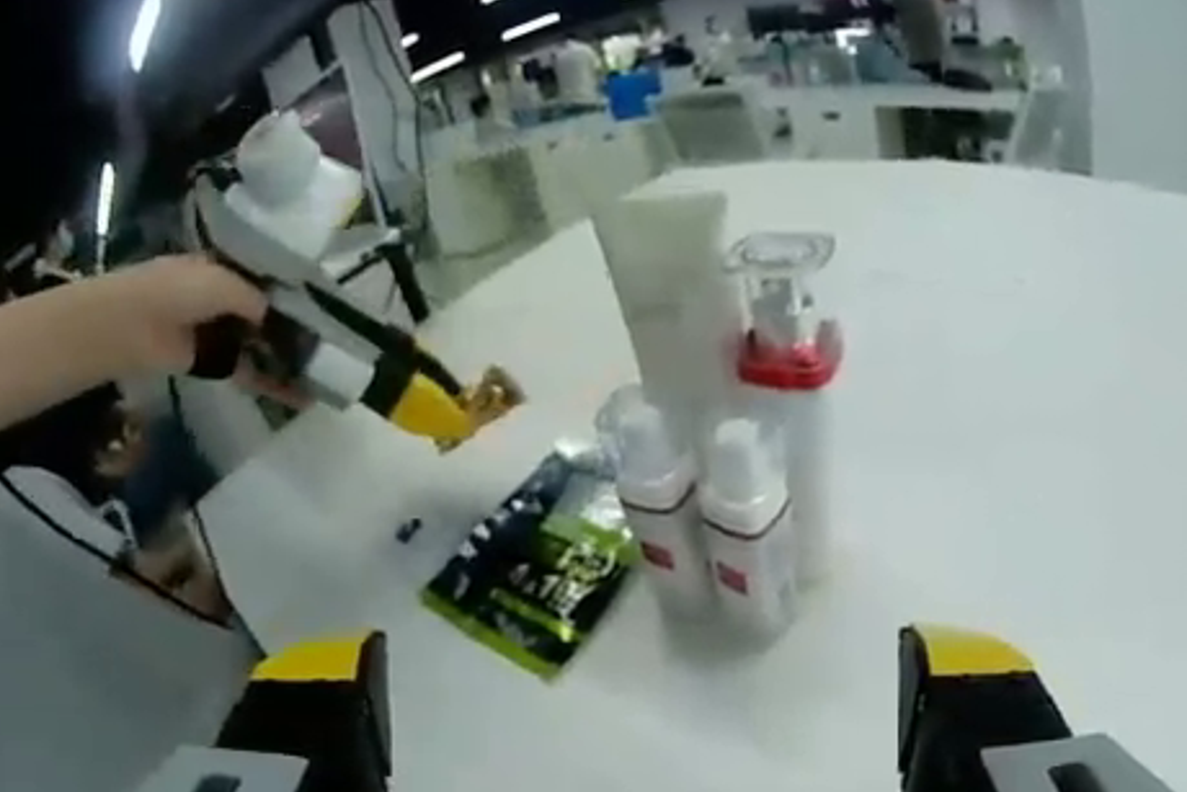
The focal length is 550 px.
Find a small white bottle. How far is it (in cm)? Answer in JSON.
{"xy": [744, 491], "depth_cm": 18.7}
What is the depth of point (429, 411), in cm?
28.6
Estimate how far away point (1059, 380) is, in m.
0.324
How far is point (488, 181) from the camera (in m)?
3.305
